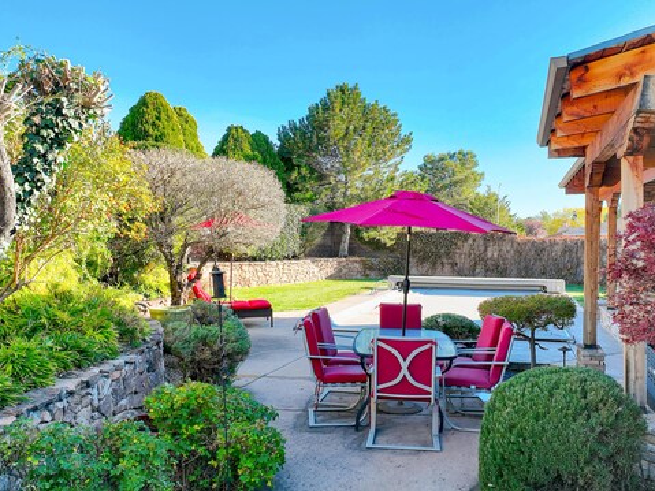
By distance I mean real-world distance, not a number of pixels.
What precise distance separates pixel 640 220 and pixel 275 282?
53.2 ft

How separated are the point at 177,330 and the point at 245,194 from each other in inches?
292

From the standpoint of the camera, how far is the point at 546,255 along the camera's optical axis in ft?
64.3

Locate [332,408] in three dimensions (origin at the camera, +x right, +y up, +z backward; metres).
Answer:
(0.06, -1.61, -4.61)

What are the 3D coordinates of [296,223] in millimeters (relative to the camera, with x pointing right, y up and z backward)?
(-1299, 931, -19868)

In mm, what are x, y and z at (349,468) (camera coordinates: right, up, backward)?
(164, -1617, -3370)

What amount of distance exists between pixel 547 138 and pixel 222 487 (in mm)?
4213

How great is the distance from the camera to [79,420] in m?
3.29

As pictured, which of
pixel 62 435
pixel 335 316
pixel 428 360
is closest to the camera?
pixel 62 435

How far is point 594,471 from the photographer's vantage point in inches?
94.5

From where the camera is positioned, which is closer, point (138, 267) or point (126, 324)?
point (126, 324)

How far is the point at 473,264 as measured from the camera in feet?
68.8

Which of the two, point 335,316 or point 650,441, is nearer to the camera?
point 650,441

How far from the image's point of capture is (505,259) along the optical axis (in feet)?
66.6

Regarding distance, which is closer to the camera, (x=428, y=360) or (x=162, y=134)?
(x=428, y=360)

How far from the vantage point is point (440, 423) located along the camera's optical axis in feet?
13.5

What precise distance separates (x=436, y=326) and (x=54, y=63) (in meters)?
5.09

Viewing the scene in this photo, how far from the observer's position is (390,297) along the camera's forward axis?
14.1 m

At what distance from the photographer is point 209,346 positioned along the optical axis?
5.07 m

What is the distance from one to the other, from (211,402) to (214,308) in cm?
409

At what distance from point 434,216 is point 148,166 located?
8.14 meters

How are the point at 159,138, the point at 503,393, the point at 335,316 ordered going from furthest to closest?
the point at 159,138 > the point at 335,316 > the point at 503,393

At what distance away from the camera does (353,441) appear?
3871 millimetres
